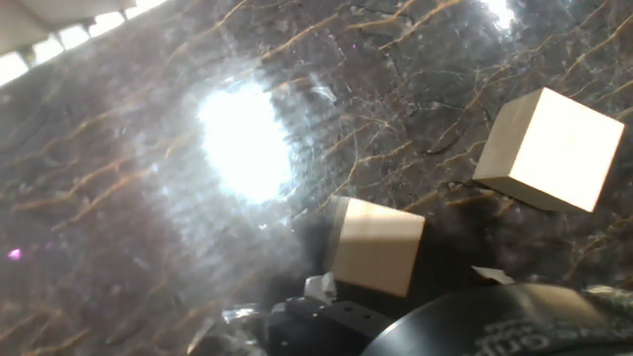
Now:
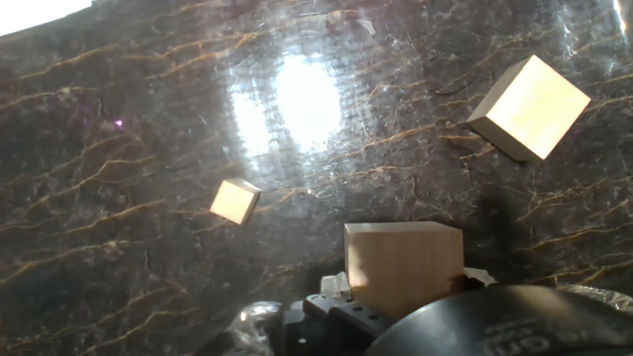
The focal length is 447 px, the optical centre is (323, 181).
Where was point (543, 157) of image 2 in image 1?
[587, 208]
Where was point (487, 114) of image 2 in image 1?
[509, 173]
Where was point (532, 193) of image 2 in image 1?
[571, 242]
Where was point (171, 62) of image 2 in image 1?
[82, 199]
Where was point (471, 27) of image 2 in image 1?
[447, 65]
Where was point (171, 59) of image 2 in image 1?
[81, 195]
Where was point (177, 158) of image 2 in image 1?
[120, 322]
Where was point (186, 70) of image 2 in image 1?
[105, 204]
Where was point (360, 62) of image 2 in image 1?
[327, 139]
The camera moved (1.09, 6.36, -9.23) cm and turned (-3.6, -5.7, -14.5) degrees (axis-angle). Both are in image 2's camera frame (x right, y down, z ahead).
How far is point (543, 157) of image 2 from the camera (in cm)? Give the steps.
Match in image 1: (587, 208)
Lens distortion: small
Without the rotation = (587, 208) rotated by (3.6, 5.7, 14.5) degrees = (635, 256)
Shift in y = 256 - 157 = 99 px
Pixels from centre = 256 - 181 = 75 px
Depth = (focal length * move down - pixels from centre * move ahead) / shift = (447 * 6.36 - 75 * (-9.23)) / 99 = (2842.92 - (-692.25)) / 99 = 3535.17 / 99 = 35.7 cm
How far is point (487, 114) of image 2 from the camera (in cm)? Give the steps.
Match in image 1: (509, 173)
Lens distortion: small
Without the rotation = (509, 173) rotated by (3.6, 5.7, 14.5) degrees = (563, 199)
Shift in y = 199 - 114 = 85 px
Pixels from centre = 199 - 181 = 18 px
Depth = (focal length * move down - pixels from centre * move ahead) / shift = (447 * 6.36 - 18 * (-9.23)) / 85 = (2842.92 - (-166.14)) / 85 = 3009.06 / 85 = 35.4 cm
